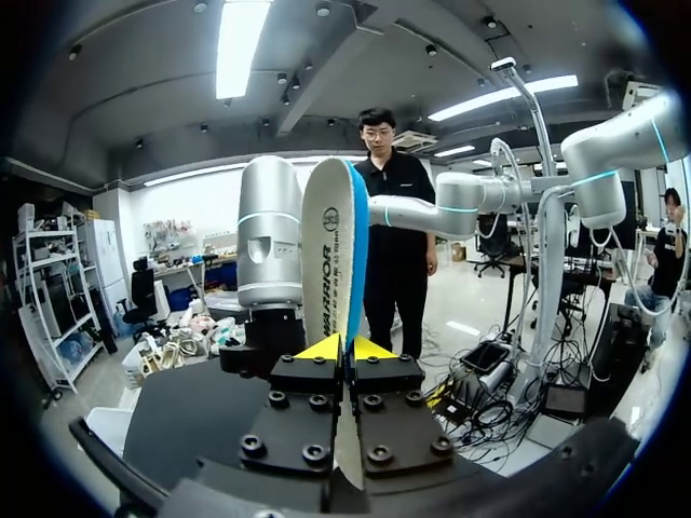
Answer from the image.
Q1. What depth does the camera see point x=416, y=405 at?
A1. 0.06 metres

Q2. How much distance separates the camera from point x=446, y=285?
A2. 3.09 metres

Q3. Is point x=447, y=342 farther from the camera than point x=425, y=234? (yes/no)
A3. yes

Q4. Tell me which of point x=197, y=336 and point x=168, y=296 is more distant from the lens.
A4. point x=168, y=296

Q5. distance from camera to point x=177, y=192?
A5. 3.67 metres

